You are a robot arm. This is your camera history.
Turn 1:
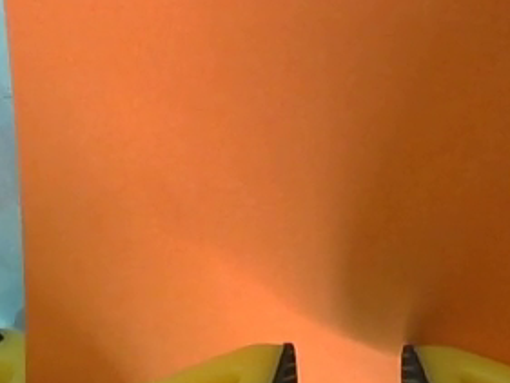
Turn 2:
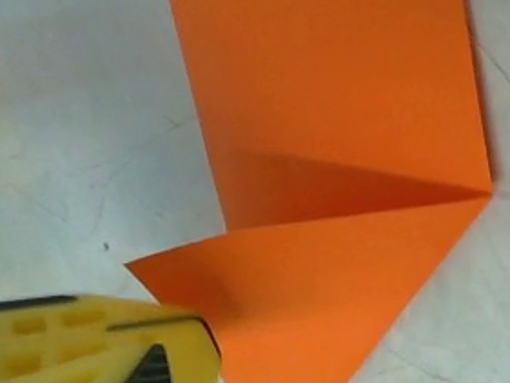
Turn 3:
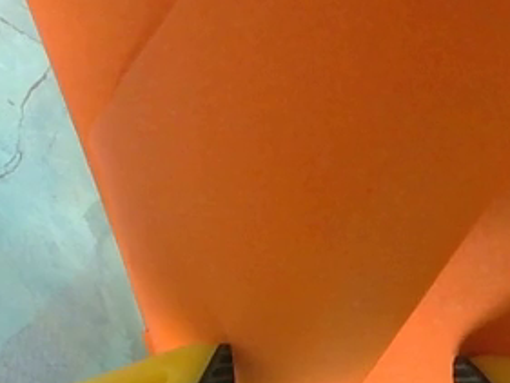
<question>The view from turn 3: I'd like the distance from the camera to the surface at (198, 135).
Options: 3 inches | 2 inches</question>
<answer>3 inches</answer>
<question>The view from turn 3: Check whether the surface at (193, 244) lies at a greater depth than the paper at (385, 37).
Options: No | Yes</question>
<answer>Yes</answer>
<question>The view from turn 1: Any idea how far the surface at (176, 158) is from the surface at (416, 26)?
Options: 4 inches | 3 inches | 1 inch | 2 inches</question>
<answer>2 inches</answer>
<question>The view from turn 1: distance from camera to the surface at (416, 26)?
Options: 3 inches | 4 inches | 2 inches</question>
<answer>3 inches</answer>
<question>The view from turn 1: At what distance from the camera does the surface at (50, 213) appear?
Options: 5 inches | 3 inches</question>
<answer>5 inches</answer>
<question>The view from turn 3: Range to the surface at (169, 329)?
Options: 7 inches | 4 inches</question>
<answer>4 inches</answer>
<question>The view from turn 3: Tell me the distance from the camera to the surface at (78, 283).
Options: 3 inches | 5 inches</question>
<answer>5 inches</answer>
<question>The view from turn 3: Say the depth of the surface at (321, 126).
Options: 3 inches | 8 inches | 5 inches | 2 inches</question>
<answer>3 inches</answer>
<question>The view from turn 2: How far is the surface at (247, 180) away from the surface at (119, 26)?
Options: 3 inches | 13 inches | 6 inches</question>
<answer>3 inches</answer>
